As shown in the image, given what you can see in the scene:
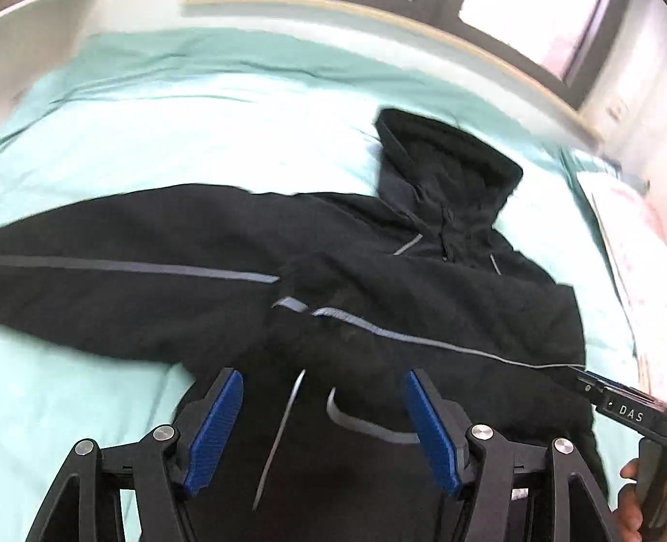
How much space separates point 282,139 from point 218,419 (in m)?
0.437

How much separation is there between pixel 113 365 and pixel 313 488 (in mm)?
194

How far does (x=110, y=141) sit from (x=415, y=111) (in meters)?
0.628

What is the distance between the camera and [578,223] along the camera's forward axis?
0.573 meters

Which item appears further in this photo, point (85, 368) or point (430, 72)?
point (430, 72)

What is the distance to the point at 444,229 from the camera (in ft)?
1.225

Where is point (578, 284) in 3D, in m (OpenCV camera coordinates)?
(0.479, 0.015, 0.433)

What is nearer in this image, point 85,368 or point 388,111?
point 85,368

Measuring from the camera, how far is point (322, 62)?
59.5 cm

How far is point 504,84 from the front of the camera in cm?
61.9

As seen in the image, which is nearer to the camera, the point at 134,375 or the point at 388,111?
the point at 134,375

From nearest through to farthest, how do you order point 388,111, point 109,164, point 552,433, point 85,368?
1. point 85,368
2. point 552,433
3. point 109,164
4. point 388,111

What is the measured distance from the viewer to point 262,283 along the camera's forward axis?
0.261m

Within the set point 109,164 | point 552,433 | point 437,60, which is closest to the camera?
point 552,433

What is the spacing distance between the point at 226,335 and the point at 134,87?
681mm

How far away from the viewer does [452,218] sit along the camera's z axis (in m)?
0.384

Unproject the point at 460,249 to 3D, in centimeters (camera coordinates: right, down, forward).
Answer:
(16.8, -3.1, 36.9)

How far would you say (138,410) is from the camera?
184 millimetres

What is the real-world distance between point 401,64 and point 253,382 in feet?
2.647

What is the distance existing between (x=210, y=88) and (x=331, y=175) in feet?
1.164

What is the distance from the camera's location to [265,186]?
0.363 m

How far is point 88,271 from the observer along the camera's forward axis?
0.216m

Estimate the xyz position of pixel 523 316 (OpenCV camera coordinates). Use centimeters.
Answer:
(25.7, 5.6, 33.9)
